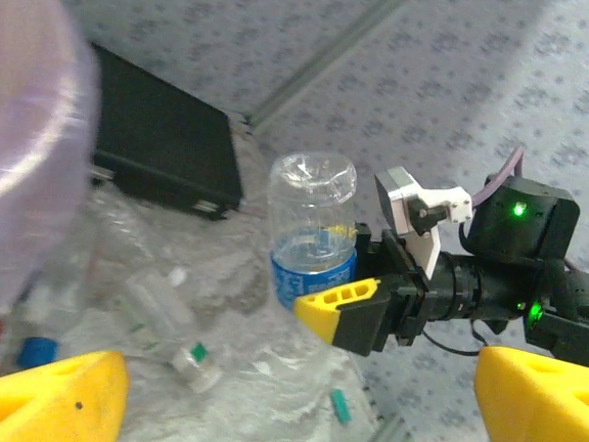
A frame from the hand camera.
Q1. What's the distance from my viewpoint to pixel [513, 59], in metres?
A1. 0.681 m

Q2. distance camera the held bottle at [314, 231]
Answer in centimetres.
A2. 28.9 cm

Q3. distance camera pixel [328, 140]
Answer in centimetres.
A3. 88.3 cm

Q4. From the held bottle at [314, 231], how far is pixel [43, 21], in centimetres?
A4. 19.8 cm

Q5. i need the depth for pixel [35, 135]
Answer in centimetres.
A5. 16.0 cm

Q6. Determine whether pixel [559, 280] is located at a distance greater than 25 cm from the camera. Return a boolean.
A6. true

